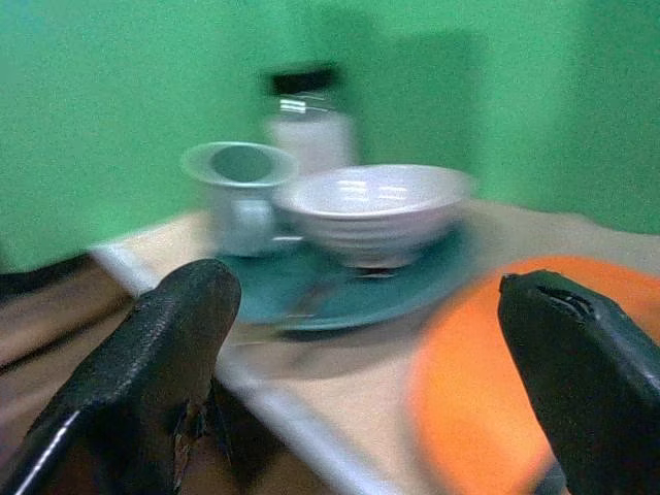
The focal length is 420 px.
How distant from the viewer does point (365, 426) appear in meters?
0.235

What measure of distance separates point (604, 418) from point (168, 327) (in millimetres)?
70

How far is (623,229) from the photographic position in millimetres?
371

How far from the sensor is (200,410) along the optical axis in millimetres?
80

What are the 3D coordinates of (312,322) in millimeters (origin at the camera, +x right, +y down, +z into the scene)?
(-14, 50, 282)

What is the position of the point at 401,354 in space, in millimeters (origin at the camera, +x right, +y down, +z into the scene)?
(45, 71, 276)

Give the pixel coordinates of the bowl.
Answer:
[373, 211]

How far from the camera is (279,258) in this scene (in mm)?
383

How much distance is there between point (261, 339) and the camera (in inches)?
12.11

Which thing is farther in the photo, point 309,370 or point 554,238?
point 554,238

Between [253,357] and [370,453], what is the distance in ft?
0.363

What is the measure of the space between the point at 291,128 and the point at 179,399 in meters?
0.468

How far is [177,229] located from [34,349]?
326 mm

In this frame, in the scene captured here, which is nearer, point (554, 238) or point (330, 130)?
point (554, 238)

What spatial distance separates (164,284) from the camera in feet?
0.265

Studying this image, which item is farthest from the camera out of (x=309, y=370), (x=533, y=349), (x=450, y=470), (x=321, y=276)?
(x=321, y=276)

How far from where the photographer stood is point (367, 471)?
0.696 feet

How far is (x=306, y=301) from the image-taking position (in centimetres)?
32.6
